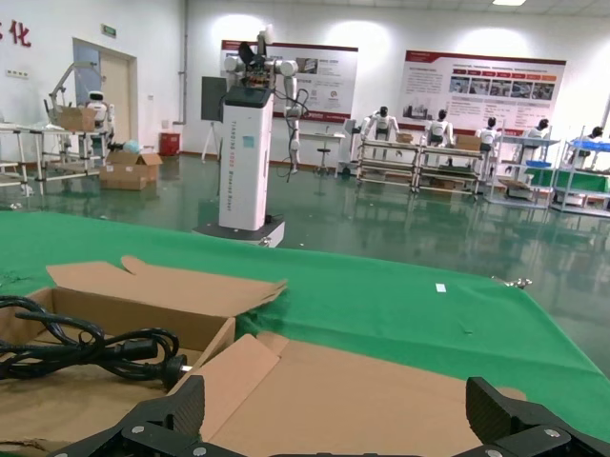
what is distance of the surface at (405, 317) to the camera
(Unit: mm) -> 573 millimeters
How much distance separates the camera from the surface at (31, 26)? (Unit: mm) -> 4607 millimeters
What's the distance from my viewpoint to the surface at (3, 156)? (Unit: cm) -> 424.1 centimeters
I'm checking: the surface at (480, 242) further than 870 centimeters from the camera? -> no
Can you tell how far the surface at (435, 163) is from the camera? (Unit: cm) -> 610.5 centimeters
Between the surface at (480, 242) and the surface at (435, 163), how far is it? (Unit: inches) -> 104.5 inches
